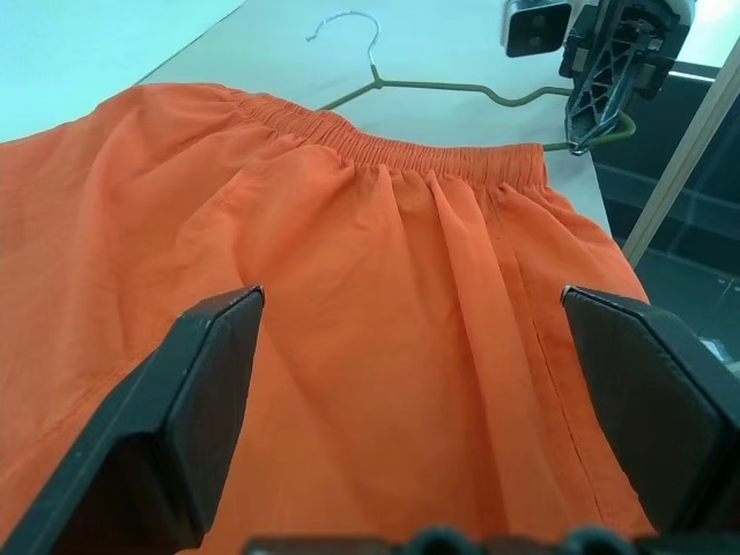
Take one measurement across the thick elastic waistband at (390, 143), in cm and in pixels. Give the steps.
Actual size ≈ 19.1 cm
Endpoints: (246, 117), (546, 172)
Size in the image = √((546 − 246)² + (172 − 117)²) = 305 px
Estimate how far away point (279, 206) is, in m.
0.23
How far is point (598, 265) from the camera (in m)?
0.19
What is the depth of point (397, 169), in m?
0.26
